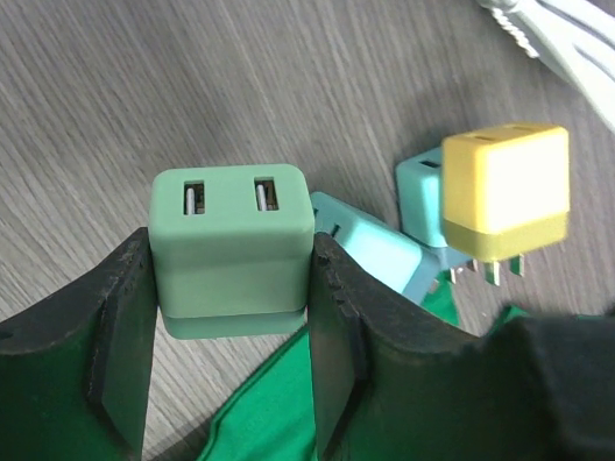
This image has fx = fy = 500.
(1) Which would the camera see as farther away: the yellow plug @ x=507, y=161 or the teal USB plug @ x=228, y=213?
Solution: The yellow plug is further.
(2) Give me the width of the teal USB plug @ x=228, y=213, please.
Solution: Best guess: 1.5 inches.
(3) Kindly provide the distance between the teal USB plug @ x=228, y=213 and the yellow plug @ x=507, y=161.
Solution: It's about 4.3 inches.
